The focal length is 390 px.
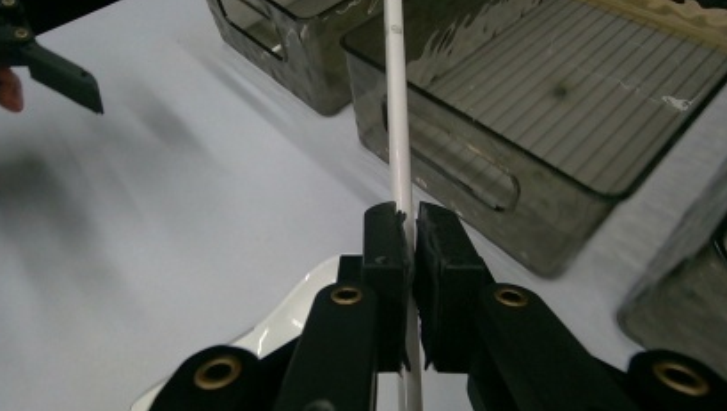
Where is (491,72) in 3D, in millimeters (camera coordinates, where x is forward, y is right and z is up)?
(288, 96, 100)

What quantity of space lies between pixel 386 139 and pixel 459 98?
0.267 feet

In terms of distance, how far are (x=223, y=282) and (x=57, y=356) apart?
9.2 centimetres

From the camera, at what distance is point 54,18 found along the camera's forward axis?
40.4 centimetres

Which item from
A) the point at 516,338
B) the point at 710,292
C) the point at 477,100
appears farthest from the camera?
the point at 477,100

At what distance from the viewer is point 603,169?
0.231 metres

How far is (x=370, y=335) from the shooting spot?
0.061m

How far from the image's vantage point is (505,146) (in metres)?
0.153

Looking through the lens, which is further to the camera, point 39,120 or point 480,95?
point 39,120

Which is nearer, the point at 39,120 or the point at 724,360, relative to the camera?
the point at 724,360

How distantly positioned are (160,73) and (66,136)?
8.8 cm

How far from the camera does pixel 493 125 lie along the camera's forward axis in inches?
10.18

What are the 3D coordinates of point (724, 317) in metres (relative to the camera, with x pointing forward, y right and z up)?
(0.130, 0.123, -0.038)

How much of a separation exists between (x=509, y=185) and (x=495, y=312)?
11.3cm

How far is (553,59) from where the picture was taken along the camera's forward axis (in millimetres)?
288

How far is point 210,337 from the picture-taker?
200 millimetres

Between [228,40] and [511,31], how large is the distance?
238 millimetres

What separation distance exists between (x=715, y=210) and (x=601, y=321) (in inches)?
2.67

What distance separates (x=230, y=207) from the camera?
0.245 m

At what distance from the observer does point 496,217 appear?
19.1cm

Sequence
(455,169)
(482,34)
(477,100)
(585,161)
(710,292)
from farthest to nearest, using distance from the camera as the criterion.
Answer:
(482,34)
(477,100)
(585,161)
(455,169)
(710,292)

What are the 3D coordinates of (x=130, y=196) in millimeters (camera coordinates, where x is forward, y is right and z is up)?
(258, -156, 6)

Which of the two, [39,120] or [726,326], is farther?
[39,120]
